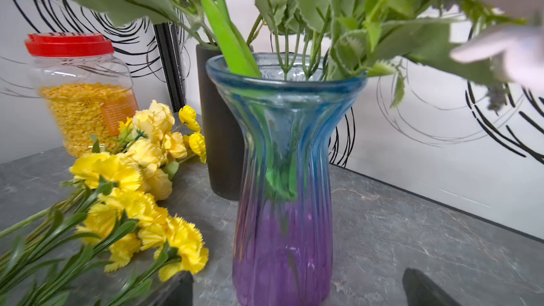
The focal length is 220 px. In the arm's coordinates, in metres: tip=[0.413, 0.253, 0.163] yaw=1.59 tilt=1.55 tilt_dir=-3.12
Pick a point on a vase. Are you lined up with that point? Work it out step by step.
Vase: pixel (283, 182)
Where the gripper would land if lowered vertically: below the image
Error right in the image ≈ -0.013 m
Error up in the image ≈ 0.069 m
Image right, in the arm's axes = (cos(yaw), sin(yaw)) = (cos(1.59), sin(1.59)) = (-0.019, 1.000)
Image up, in the arm's axes = (-sin(yaw), cos(yaw)) = (-1.000, -0.019)
Move = error right · image right + error up · image up = -0.013 · (-0.019, 1.000) + 0.069 · (-1.000, -0.019) = (-0.069, -0.014) m
Goal = tip + move = (0.413, 0.253) + (-0.069, -0.014) = (0.344, 0.239) m
Distance to move = √((-0.069)² + (-0.014)²) = 0.070 m
Lined up (within 0.02 m)? 0.070 ≥ 0.02, so no
